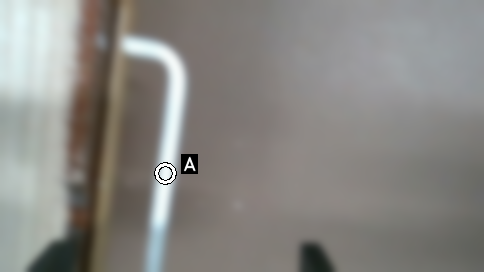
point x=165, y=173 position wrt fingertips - left 1.3 cm, up 2.9 cm, forward 4.0 cm
